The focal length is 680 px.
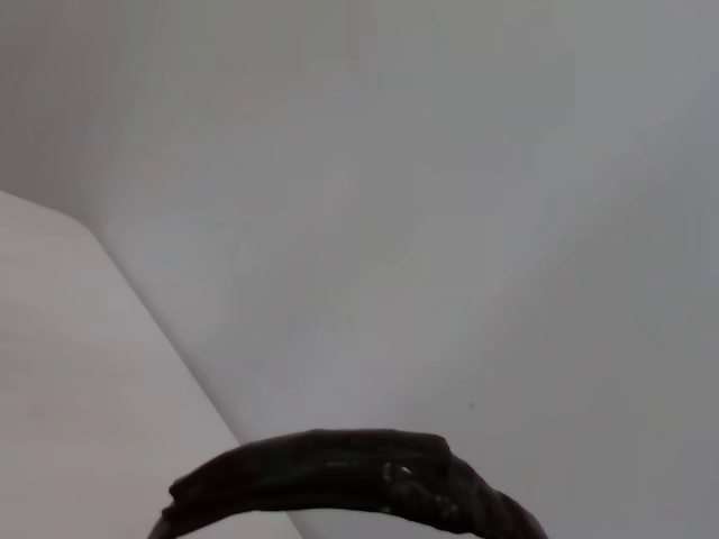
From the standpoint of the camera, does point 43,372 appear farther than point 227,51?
No

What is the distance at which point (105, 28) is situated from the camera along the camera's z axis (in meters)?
0.77

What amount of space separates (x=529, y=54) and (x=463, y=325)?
20.0 cm

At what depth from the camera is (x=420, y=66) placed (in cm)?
53.9

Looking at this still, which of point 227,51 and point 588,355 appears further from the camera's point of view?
point 227,51

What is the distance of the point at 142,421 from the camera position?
0.49 metres

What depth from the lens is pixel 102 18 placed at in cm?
77.4

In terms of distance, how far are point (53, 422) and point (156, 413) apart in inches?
3.73

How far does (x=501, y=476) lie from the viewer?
447 mm

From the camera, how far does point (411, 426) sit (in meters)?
0.49

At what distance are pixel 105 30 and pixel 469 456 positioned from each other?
61.8 centimetres

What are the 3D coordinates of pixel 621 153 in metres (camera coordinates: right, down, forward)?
(0.165, -0.077, 0.444)

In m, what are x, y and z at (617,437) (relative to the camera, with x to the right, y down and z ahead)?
(0.152, 0.101, 0.416)

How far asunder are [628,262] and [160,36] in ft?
1.75

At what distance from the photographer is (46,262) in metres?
0.60

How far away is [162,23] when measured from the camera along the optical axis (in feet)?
2.35
